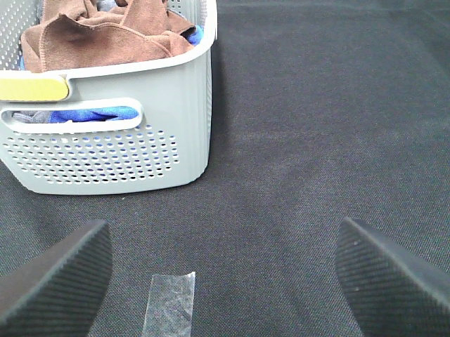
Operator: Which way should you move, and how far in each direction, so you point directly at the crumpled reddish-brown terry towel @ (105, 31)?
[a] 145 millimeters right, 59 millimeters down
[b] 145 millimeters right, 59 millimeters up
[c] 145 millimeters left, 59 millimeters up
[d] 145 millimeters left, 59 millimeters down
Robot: [c] 145 millimeters left, 59 millimeters up
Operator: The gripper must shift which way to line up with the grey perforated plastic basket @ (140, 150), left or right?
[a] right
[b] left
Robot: [b] left
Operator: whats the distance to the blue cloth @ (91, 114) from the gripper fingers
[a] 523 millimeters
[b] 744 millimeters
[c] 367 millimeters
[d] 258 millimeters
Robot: [d] 258 millimeters
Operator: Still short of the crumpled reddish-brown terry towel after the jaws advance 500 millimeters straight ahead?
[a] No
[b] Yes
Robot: [a] No
